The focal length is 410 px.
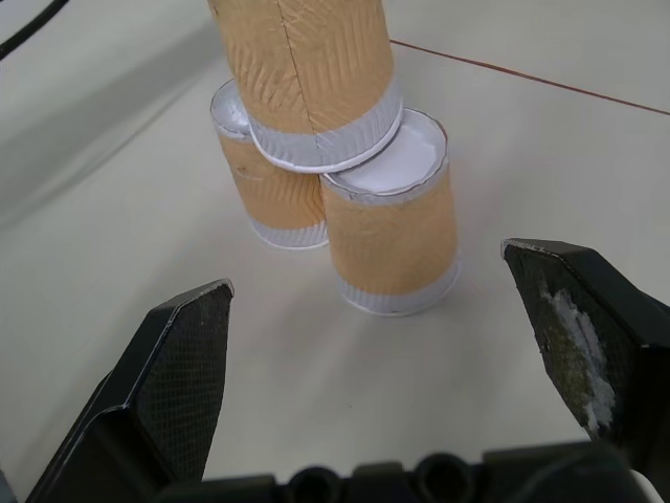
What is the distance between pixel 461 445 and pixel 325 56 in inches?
6.63

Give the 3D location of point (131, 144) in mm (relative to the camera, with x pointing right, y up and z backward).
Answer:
(-156, 84, -322)

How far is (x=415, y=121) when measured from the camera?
17.5 centimetres

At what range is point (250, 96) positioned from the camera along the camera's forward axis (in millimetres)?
157

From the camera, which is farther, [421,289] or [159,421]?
[421,289]

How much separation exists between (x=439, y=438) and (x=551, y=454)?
0.152 meters

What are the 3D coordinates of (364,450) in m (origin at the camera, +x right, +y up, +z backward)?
(0.016, -0.090, -0.185)

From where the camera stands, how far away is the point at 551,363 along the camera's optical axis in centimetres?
8.3

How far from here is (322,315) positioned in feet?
0.728

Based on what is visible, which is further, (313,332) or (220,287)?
(313,332)

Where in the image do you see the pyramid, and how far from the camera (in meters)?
(393, 232), 0.171 meters

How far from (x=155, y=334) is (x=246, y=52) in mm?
108

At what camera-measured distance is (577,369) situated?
7.4cm

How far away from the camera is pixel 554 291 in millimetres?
79

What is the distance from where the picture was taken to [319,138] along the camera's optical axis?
15.8 centimetres

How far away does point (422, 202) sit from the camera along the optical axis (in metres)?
0.164

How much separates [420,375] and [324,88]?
0.138 metres

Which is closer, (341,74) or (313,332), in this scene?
(341,74)
